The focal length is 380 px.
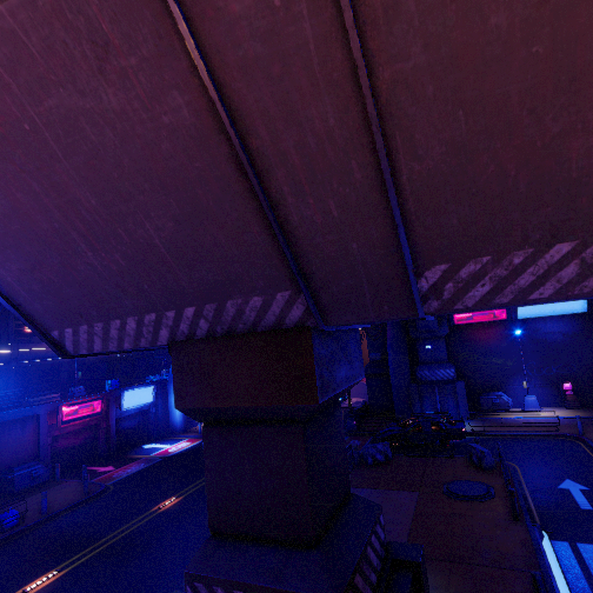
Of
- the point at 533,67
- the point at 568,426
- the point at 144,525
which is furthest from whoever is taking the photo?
the point at 568,426

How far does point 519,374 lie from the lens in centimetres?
3031

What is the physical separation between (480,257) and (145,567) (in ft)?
51.1

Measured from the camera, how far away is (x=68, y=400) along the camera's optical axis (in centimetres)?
2644

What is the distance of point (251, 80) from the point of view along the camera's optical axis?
3.60m

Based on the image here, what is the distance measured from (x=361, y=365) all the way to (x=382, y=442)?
15560mm

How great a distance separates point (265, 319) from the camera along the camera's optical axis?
19.2 ft

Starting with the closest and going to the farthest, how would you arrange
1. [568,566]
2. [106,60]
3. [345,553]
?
[106,60] → [345,553] → [568,566]

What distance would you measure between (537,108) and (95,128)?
455cm

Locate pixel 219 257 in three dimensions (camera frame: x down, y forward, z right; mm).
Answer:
(-554, 5187, -1071)

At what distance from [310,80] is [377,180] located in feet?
3.93

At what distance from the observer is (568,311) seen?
2902cm

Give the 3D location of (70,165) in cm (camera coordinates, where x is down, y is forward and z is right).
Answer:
(-167, 468, -287)

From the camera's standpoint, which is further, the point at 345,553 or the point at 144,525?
the point at 144,525

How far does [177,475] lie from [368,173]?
2390cm

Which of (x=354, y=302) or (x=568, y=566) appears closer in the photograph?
(x=354, y=302)

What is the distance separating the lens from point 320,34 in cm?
323

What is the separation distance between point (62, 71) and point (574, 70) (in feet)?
16.0

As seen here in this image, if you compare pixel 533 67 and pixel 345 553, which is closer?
pixel 533 67

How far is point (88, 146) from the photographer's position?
4451 millimetres

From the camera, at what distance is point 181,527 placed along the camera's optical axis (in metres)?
16.3

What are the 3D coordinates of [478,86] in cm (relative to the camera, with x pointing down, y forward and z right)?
(-184, 326, 159)

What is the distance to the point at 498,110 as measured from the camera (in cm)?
335
